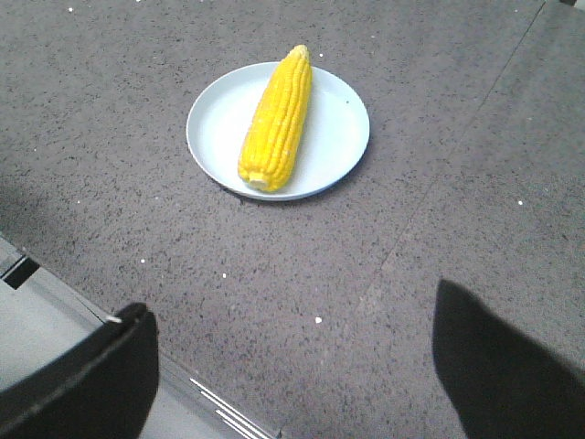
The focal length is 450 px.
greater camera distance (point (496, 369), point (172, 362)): point (172, 362)
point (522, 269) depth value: 39.0 cm
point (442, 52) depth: 54.5 cm
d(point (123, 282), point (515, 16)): 56.6 cm
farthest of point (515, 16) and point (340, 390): point (515, 16)
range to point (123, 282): 38.3 cm
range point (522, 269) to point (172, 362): 30.0 cm
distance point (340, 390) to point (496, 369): 27.0 cm
